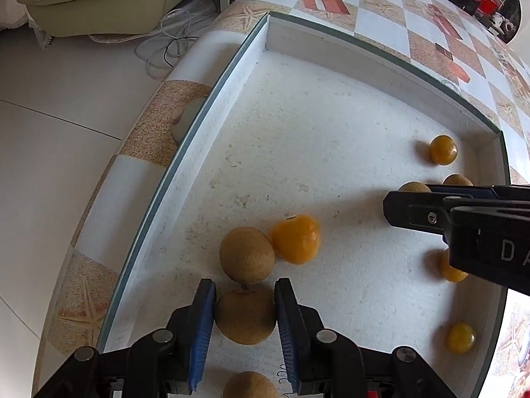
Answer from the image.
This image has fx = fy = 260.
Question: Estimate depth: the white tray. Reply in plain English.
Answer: Close to 16.0 centimetres.

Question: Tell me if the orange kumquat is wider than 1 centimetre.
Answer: yes

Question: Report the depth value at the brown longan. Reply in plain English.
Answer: About 10.5 centimetres.

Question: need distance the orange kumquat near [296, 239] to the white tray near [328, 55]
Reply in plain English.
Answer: Estimated: 14.1 centimetres.

